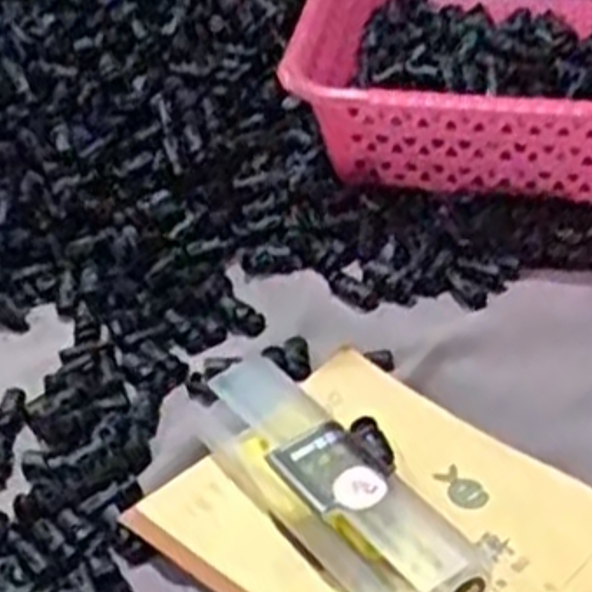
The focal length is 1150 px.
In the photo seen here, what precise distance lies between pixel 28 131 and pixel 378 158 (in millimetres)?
201

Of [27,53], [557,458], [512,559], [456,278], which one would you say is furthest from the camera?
[27,53]

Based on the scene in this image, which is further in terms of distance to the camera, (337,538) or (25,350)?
(25,350)

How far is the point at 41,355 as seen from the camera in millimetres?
598

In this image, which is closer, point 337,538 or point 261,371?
point 337,538

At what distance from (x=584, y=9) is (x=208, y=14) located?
267 mm

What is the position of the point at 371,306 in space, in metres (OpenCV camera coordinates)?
(0.039, 0.005, 0.593)

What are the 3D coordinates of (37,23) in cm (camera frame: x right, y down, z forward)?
(-15.2, -16.0, 71.3)

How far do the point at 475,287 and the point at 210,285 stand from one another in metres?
0.14

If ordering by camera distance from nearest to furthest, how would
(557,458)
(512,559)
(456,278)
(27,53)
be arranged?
(512,559)
(557,458)
(456,278)
(27,53)

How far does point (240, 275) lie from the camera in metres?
0.62

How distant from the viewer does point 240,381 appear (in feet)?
1.68

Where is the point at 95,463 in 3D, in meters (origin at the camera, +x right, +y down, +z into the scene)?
(-0.088, 0.074, 0.508)

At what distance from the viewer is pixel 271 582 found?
1.507 feet

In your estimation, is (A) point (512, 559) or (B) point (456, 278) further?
(B) point (456, 278)

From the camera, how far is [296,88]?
24.41 inches

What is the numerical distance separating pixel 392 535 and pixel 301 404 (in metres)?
0.09

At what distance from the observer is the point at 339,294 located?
60.2cm

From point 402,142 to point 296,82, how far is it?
0.210 ft

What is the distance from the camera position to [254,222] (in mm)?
634

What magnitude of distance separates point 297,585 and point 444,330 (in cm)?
17.1

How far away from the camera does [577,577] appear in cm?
45.1

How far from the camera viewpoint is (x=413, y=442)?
20.33 inches
